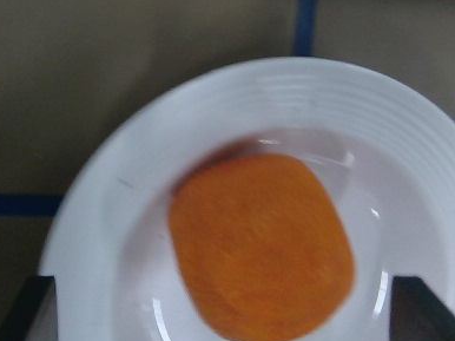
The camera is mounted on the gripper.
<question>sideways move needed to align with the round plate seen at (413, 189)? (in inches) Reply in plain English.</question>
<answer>Measured left/right from the fingertips, the round plate seen at (413, 189) sits 4.2 in to the right.</answer>
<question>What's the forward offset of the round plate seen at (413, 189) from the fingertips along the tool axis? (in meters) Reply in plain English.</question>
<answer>The approach depth from the fingertips to the round plate seen at (413, 189) is about 0.113 m.</answer>
